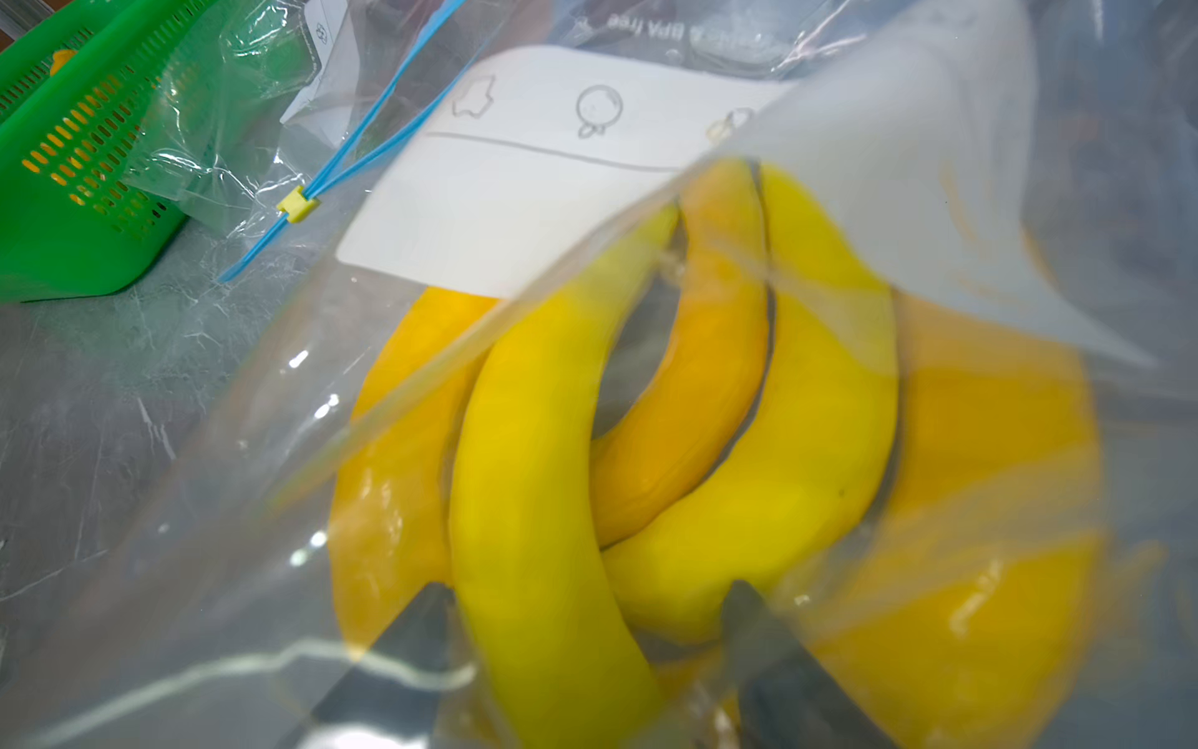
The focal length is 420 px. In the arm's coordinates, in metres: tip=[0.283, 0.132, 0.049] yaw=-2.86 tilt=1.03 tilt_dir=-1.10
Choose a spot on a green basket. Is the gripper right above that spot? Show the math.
Green basket: pixel (89, 253)
Going straight down, the gripper lands at: (625, 613)
Gap right in the image ~ -0.366 m
Gap up in the image ~ 0.206 m
Image right, in the arm's axes = (cos(yaw), sin(yaw)) = (cos(-2.86), sin(-2.86)) = (-0.961, -0.278)
Image up, in the arm's axes = (-sin(yaw), cos(yaw)) = (0.278, -0.961)
Move = gap right * image right + gap up * image up = -0.366 * (-0.961, -0.278) + 0.206 * (0.278, -0.961) = (0.409, -0.096) m
Target = tip + move = (0.283, 0.132) + (0.409, -0.096) = (0.692, 0.036) m
Distance to move = sqrt(0.409**2 + (-0.096)**2) = 0.420 m
Lined up (within 0.02 m)? 0.420 >= 0.02, so no
